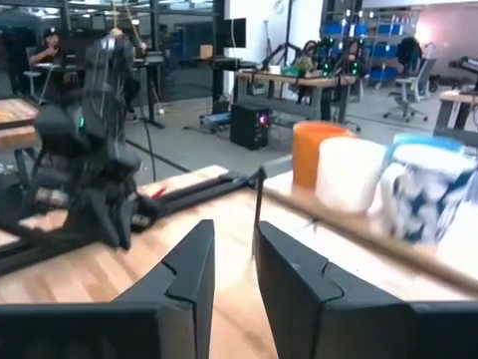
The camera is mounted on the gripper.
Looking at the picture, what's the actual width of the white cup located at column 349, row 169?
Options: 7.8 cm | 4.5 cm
7.8 cm
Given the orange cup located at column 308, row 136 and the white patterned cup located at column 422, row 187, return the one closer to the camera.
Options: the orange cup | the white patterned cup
the white patterned cup
